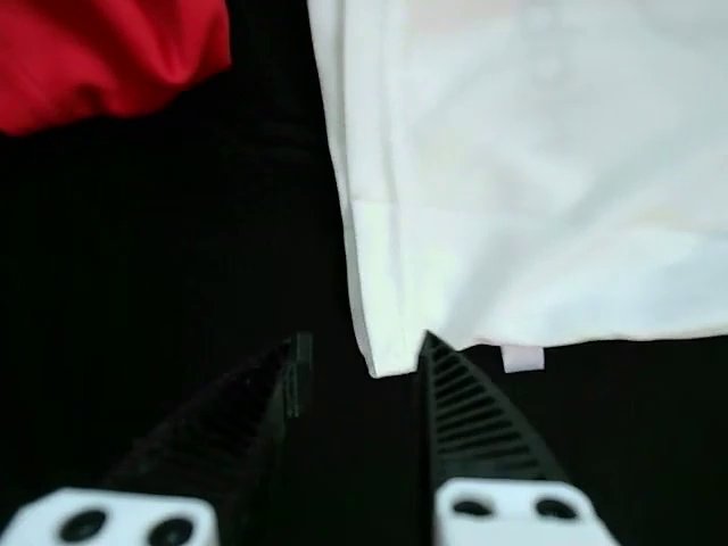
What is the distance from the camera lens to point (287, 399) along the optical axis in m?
0.112

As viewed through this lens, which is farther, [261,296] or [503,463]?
[261,296]

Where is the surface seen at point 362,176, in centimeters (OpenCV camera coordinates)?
(0.4, -3.2, 18.6)

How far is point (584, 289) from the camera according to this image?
0.635ft

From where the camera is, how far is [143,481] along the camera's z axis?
0.265ft

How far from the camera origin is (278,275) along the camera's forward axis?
0.191 meters

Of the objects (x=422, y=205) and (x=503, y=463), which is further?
(x=422, y=205)

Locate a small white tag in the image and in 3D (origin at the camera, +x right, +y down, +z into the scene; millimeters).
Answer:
(523, 360), at (64, 35, 194)

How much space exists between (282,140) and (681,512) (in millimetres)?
202

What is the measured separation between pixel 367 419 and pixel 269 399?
3.87 inches

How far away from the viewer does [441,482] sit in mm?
82

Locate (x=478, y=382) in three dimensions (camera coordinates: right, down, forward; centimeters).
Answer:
(2.7, 2.5, 11.0)

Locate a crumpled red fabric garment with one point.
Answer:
(104, 58)

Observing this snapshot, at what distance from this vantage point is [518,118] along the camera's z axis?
0.189m

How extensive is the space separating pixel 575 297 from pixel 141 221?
0.534 feet

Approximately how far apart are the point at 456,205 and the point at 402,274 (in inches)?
1.30

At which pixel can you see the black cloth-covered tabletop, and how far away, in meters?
(172, 251), 0.191 meters

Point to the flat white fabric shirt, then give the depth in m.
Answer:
(535, 171), 0.189 m

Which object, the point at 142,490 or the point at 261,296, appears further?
the point at 261,296

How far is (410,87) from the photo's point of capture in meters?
0.184

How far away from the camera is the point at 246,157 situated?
7.38 inches
